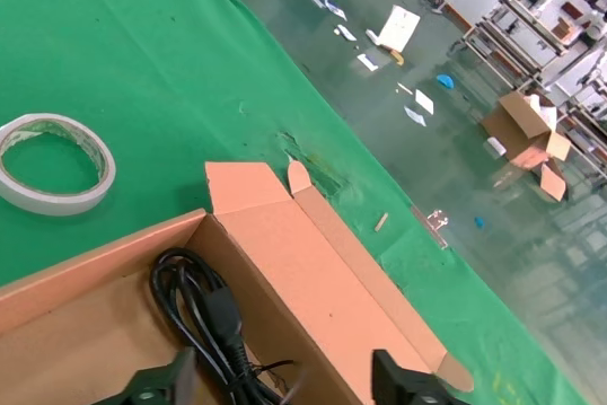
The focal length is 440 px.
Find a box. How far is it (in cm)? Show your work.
Pixel: (526, 138)
Edge pixels: (495, 108), (548, 159)
Apparent size = √((548 − 495)² + (159 − 108)²) = 74 px
Real size ≈ 60.7 cm
Depth = focal length × real size ÷ apparent size = 440 × 60.7 ÷ 74 = 360.9 cm
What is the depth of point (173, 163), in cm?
42.7
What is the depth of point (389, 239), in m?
0.56
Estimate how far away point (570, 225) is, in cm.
393.1
